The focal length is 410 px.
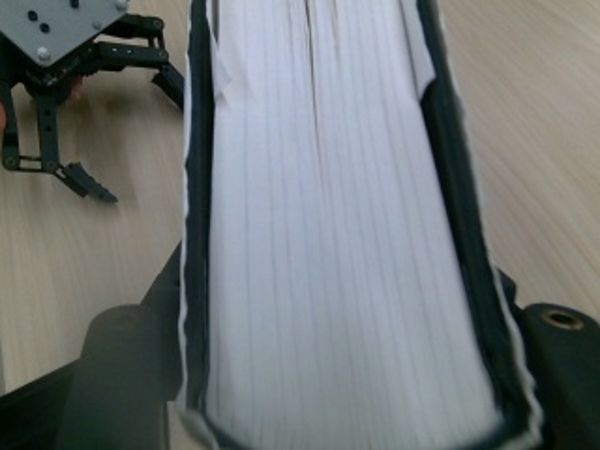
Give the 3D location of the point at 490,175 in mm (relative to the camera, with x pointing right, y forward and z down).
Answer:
(136, 300, -36)

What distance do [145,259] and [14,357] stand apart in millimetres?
101

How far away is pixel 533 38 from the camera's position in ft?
1.166

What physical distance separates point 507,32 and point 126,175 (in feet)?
1.119

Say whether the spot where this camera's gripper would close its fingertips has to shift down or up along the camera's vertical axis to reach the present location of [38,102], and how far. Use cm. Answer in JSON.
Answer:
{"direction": "up", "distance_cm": 8.6}

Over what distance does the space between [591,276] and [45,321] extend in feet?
1.163

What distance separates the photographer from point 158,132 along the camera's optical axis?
1.059ft

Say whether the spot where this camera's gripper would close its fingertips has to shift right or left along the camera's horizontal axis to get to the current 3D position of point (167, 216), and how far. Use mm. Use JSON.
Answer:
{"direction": "left", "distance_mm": 99}

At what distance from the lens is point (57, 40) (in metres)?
0.212

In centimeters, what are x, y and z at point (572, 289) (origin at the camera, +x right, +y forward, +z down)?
(17.1, 26.4, 4.1)

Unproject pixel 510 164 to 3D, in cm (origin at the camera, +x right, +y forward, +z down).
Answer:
(15.3, 30.3, -4.4)

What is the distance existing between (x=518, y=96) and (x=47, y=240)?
1.227ft

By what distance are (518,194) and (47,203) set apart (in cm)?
34.2

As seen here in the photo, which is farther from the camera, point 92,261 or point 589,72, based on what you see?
point 589,72

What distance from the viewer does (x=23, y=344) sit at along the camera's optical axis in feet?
0.831

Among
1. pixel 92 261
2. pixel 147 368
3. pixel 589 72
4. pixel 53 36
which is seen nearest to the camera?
pixel 147 368

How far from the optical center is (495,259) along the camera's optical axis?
273 millimetres

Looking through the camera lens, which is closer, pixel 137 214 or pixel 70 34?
pixel 70 34

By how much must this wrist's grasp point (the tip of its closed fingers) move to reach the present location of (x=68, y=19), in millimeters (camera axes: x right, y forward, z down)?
(-129, 101, -119)

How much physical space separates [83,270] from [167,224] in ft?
0.214

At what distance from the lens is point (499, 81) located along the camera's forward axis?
33.6 cm

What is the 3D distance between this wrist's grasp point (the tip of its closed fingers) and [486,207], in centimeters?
21.8

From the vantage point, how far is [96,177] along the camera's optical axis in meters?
0.305

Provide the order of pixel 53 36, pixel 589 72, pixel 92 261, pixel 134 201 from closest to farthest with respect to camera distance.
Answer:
pixel 53 36 < pixel 92 261 < pixel 134 201 < pixel 589 72

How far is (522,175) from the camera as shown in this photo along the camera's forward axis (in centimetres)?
29.9

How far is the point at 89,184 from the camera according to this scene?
0.268m

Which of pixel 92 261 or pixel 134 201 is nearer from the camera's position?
pixel 92 261
